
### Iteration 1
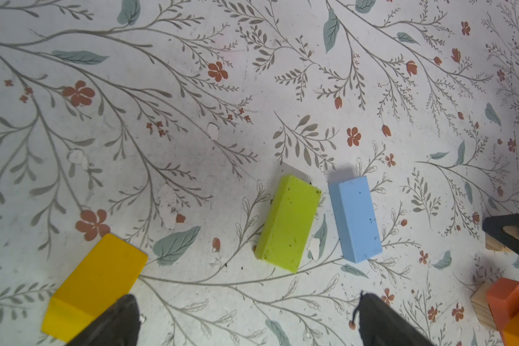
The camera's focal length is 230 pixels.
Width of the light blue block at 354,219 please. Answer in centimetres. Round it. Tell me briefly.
3 centimeters

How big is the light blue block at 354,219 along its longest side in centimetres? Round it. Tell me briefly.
around 6 centimeters


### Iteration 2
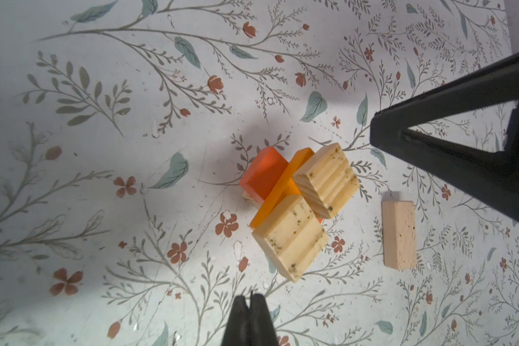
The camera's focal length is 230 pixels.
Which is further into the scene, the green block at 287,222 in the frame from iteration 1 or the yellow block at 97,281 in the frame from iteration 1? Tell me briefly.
The green block lies farther out.

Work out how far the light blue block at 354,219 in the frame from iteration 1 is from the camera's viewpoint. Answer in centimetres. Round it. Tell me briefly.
I'd say 19 centimeters.

